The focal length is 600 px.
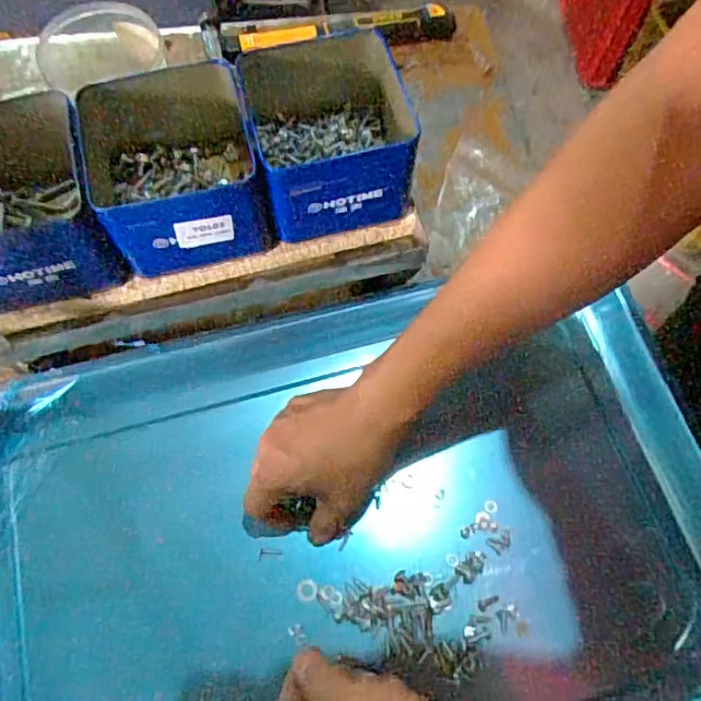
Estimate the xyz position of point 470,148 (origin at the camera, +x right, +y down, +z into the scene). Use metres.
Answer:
(0.123, -0.206, 0.611)

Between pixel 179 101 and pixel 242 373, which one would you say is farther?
pixel 242 373

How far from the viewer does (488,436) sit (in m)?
0.512

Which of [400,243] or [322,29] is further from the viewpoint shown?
[322,29]

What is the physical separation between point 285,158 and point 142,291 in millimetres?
156

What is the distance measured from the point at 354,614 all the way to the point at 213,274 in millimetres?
283

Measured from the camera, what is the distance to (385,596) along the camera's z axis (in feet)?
1.497

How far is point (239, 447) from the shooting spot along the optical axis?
1.708ft

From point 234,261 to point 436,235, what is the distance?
0.216 meters

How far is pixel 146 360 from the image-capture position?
483 mm

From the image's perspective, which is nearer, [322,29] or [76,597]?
[76,597]

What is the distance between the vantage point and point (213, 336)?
1.606 feet

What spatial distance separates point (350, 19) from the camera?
0.686 m

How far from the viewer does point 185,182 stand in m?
0.474

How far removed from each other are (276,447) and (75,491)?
0.189 meters

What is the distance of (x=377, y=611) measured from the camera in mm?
450

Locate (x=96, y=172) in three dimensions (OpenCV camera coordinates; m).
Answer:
(-0.194, -0.136, 0.457)

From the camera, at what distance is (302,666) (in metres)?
0.384

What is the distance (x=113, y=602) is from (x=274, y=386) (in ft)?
0.695

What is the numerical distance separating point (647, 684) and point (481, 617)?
0.126m

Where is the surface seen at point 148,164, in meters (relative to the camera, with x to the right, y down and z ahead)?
(-0.160, -0.147, 0.474)
